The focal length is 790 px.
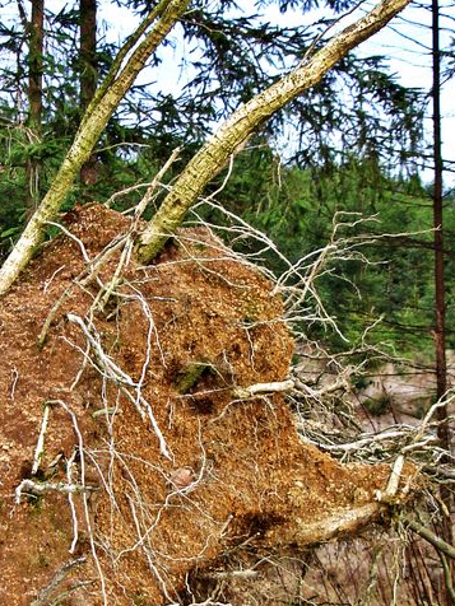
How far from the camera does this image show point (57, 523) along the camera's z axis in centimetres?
276

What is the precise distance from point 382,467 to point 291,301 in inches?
37.0

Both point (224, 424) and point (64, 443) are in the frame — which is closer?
point (64, 443)

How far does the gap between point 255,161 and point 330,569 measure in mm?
4353

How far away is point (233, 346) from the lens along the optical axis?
11.9ft

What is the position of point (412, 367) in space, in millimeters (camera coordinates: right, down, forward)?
(1913, 686, 8392)

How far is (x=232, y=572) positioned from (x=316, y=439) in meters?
0.95

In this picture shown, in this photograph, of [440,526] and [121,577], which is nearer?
[121,577]

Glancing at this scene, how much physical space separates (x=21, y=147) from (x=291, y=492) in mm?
3502

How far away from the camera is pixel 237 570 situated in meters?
3.39

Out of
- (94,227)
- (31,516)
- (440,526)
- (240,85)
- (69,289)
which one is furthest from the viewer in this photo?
(240,85)

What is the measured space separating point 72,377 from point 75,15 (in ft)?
19.4

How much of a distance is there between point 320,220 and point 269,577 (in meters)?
8.29

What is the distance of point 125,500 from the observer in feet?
9.88

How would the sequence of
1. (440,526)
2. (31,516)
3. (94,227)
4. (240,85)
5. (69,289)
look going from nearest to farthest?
1. (31,516)
2. (69,289)
3. (94,227)
4. (440,526)
5. (240,85)

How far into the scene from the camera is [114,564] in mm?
2729

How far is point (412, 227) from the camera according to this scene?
43.2 feet

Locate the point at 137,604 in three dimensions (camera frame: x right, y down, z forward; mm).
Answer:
(-329, 1098, 2782)

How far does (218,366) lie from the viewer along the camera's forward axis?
11.6 feet

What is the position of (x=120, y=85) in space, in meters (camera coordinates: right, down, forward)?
(-0.55, -1.09, 4.07)

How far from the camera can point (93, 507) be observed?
285 centimetres

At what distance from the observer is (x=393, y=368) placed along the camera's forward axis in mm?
9510

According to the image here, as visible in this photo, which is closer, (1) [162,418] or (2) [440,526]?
(1) [162,418]
